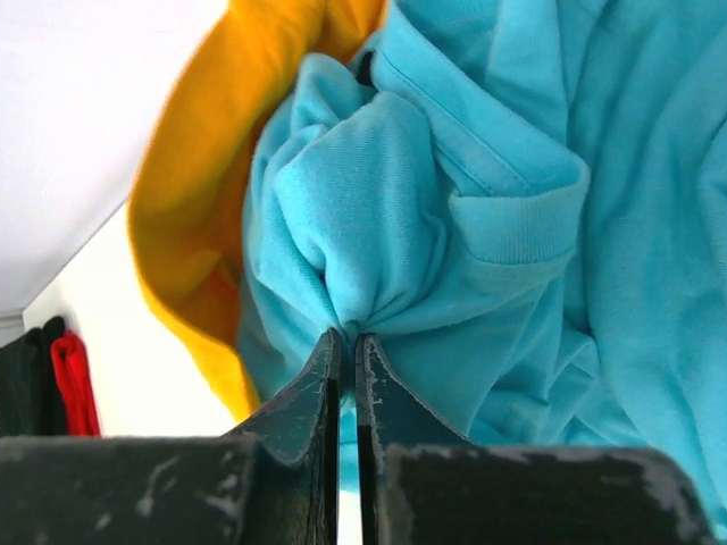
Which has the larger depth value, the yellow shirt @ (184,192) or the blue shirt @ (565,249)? the yellow shirt
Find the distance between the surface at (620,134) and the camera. 151 millimeters
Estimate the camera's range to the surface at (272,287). 153 millimeters
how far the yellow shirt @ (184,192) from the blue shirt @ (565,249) 130 millimeters
